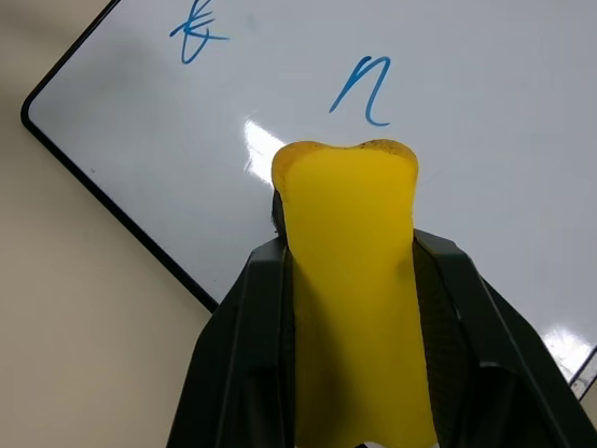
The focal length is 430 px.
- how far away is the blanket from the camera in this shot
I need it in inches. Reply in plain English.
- I can't see the blanket here.
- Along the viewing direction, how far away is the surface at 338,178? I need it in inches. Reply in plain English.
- Close to 3.7 inches.
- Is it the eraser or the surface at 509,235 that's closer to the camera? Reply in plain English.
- The eraser is nearer the lens.
